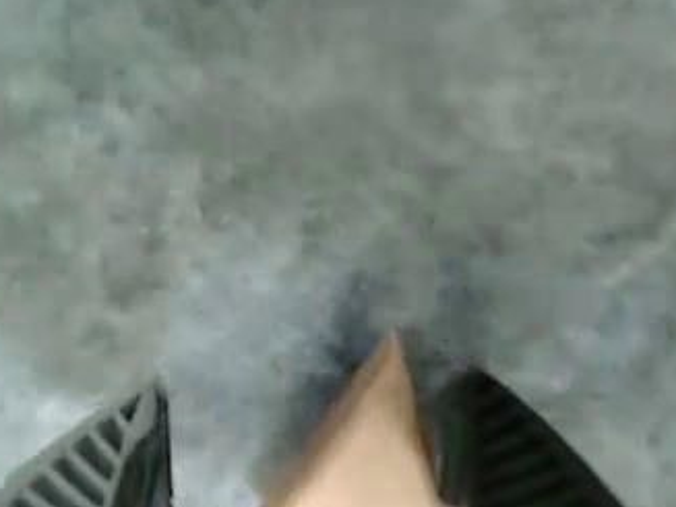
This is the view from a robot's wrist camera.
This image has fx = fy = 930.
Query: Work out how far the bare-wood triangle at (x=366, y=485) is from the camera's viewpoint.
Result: It's roughly 11.4 centimetres from the lens.
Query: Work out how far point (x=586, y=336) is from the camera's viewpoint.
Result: It's roughly 12.3 centimetres from the lens.
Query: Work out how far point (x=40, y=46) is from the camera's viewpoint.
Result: It's roughly 10.3 centimetres from the lens.
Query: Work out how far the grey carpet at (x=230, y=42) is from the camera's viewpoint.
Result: It's roughly 10.4 centimetres from the lens.
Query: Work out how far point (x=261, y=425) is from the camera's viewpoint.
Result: It's roughly 12.5 centimetres from the lens.
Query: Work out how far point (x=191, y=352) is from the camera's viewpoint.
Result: It's roughly 12.0 centimetres from the lens.
